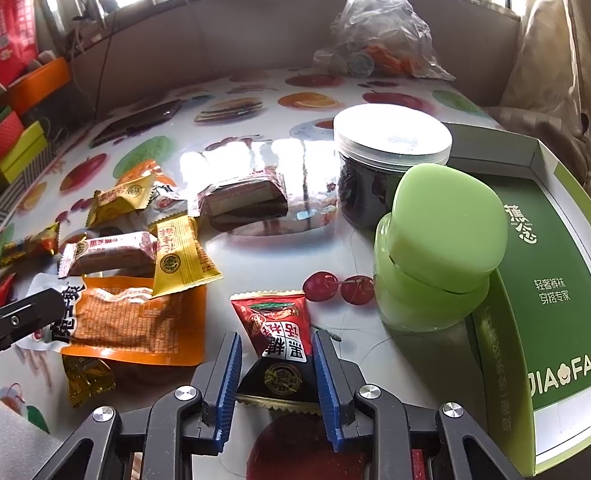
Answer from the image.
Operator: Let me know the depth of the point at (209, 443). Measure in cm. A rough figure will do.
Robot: 6 cm
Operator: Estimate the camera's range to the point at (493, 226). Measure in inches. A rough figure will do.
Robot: 3 in
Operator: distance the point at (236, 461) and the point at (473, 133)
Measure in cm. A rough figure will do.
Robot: 29 cm
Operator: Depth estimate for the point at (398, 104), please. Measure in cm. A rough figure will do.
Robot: 32 cm
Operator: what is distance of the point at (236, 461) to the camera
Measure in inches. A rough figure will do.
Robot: 4 in
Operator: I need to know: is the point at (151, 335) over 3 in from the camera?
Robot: yes
